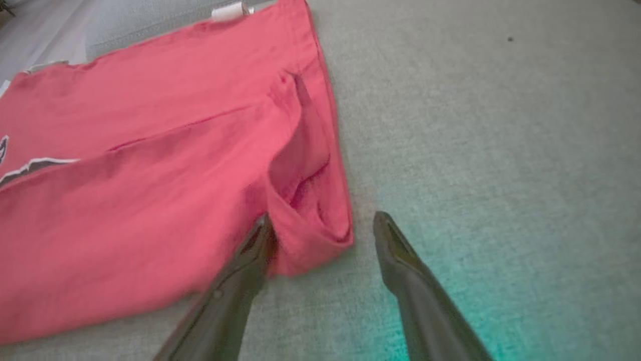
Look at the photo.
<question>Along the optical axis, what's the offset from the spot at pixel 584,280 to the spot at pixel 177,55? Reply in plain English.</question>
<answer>Something like 117 mm.</answer>
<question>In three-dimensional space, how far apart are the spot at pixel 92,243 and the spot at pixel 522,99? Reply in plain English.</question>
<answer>I'd say 221 mm.</answer>
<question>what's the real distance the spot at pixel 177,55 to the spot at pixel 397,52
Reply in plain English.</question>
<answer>167 mm</answer>
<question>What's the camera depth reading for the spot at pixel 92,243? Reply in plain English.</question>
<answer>Around 106 mm.</answer>
